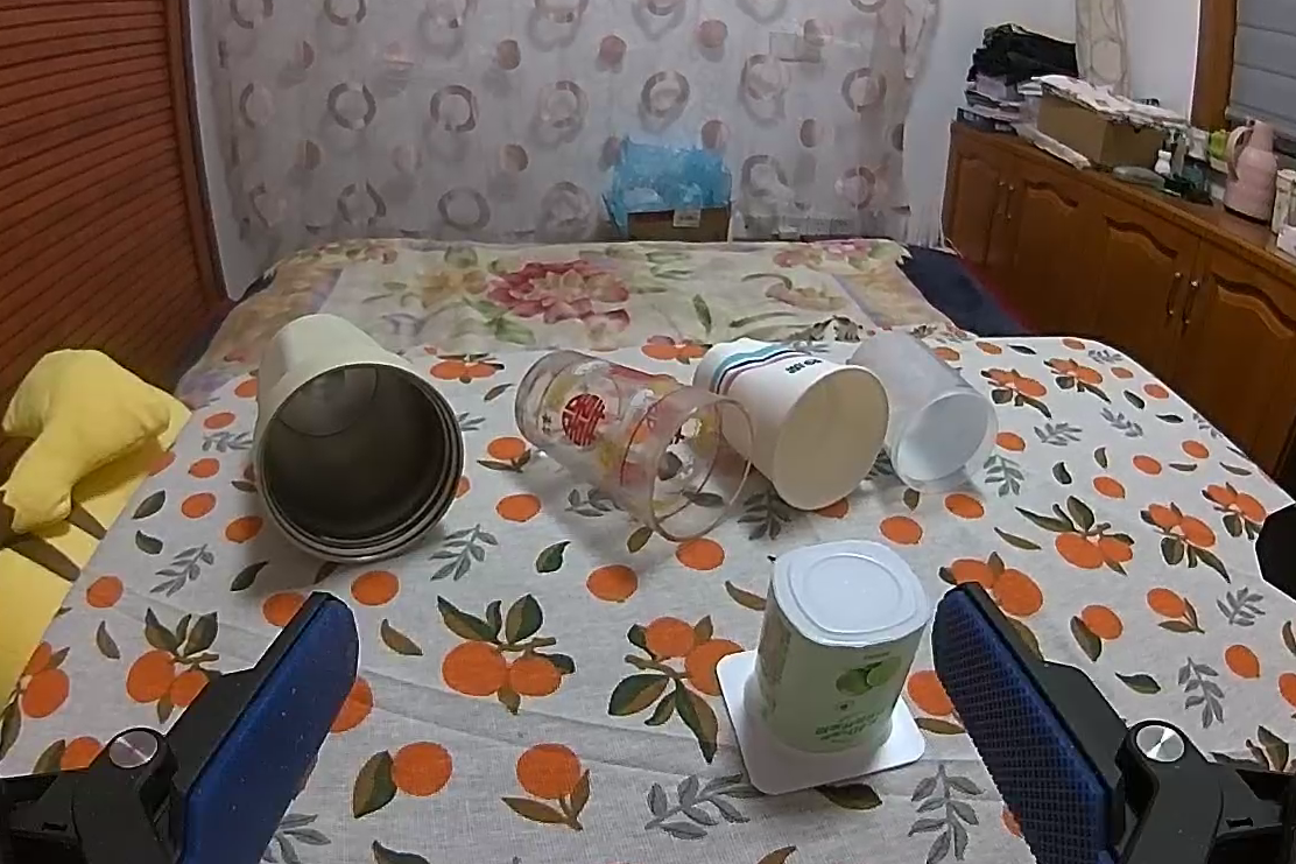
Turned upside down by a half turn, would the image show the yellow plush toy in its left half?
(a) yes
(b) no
b
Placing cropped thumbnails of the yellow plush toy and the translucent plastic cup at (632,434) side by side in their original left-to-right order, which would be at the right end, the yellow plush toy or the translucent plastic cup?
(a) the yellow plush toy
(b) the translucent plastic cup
b
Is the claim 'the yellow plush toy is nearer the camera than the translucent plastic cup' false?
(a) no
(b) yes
b
